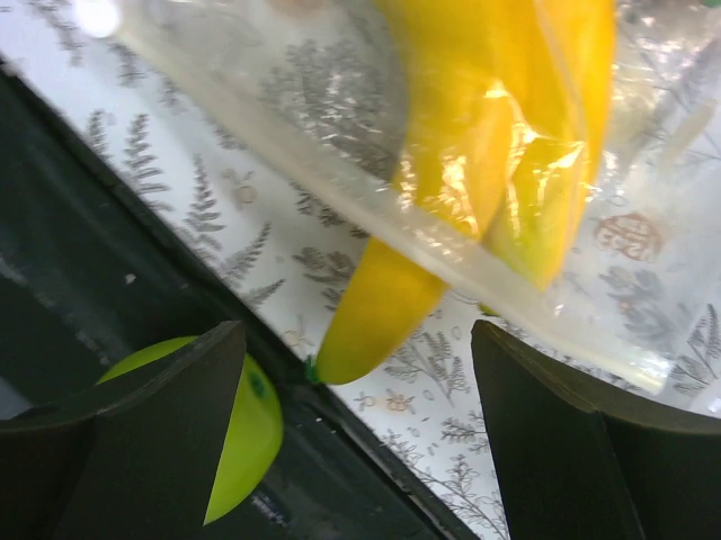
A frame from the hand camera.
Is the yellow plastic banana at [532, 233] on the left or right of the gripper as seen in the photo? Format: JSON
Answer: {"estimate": "right"}
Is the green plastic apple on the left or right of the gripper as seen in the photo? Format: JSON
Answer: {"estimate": "left"}
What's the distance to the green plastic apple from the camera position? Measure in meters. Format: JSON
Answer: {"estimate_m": 0.180}
